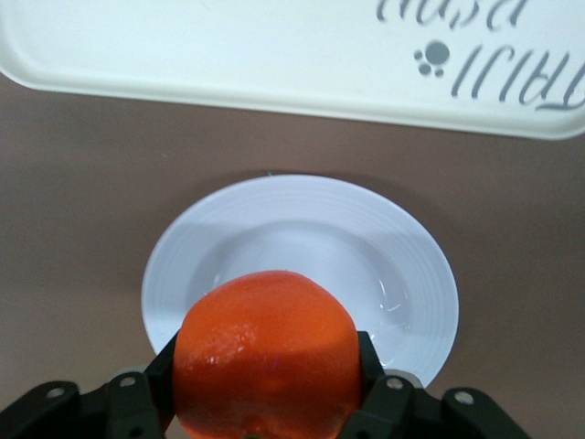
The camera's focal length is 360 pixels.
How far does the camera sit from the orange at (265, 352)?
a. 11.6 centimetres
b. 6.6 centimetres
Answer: a
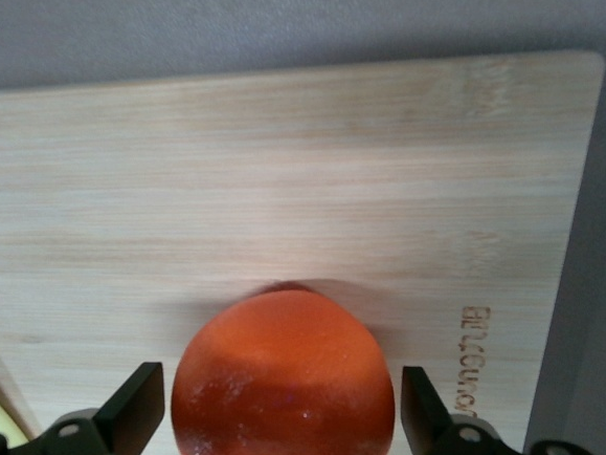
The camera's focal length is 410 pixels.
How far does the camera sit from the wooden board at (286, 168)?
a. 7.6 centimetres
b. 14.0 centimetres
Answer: b
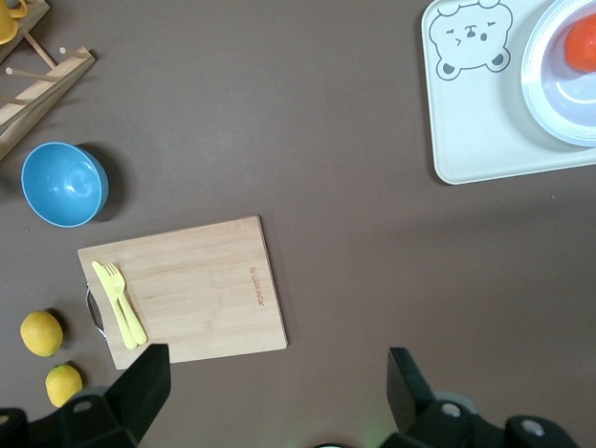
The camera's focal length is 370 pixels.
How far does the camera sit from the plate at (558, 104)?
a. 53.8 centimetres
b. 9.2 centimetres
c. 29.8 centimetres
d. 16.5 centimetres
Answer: a
